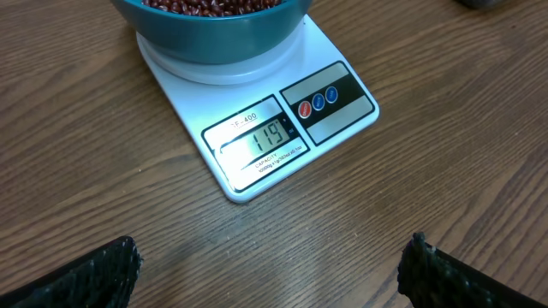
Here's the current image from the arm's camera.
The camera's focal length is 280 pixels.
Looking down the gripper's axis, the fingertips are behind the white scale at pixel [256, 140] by 0.13 metres.
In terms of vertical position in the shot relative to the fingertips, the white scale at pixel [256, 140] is further up.
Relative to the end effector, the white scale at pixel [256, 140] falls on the left.
